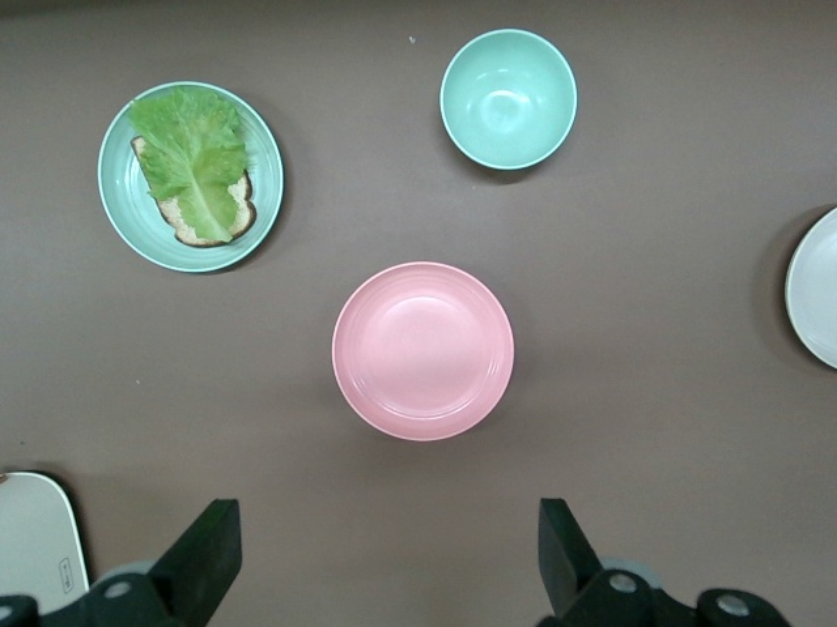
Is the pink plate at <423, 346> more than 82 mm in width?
Yes.
